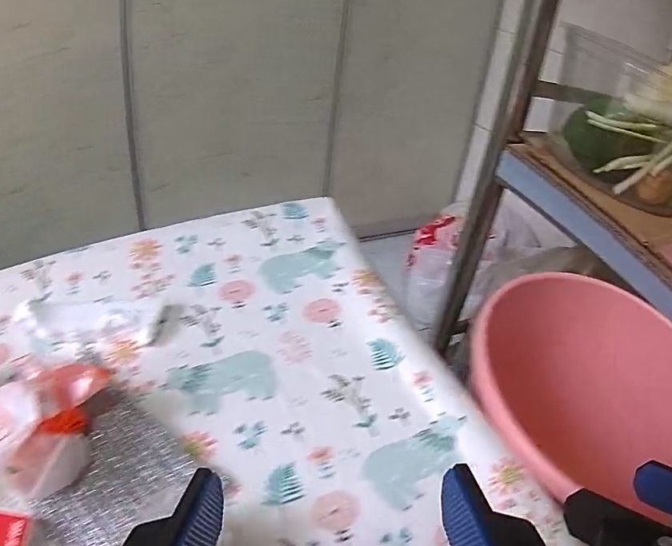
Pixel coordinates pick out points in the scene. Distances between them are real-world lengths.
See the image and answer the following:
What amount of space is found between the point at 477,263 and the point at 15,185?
0.779m

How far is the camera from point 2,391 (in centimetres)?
19.4

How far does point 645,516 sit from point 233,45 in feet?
2.865

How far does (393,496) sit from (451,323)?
0.513 meters

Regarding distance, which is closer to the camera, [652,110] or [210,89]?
[652,110]

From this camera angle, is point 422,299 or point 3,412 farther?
point 422,299

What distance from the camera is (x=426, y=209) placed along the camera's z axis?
4.143 ft

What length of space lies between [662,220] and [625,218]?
0.232 ft

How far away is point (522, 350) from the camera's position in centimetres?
39.6

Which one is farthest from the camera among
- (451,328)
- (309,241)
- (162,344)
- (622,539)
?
(451,328)

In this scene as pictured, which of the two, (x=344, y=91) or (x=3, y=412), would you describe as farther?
(x=344, y=91)

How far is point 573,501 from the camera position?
150 millimetres

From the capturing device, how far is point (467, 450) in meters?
0.247

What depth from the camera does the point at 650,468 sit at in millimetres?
164

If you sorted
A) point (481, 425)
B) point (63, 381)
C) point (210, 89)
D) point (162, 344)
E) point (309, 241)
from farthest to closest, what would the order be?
point (210, 89), point (309, 241), point (162, 344), point (481, 425), point (63, 381)

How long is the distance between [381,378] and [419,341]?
0.119 feet

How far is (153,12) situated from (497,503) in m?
0.820

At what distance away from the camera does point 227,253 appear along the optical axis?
36.2cm

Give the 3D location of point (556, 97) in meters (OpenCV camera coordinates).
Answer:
(0.246, -0.208, 0.499)

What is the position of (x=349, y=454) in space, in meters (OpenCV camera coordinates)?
(0.007, 0.094, 0.245)

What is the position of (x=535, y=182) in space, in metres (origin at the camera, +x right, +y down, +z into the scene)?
(0.222, -0.107, 0.519)

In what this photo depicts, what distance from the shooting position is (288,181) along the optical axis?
40.51 inches

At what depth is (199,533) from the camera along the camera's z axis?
0.302 feet
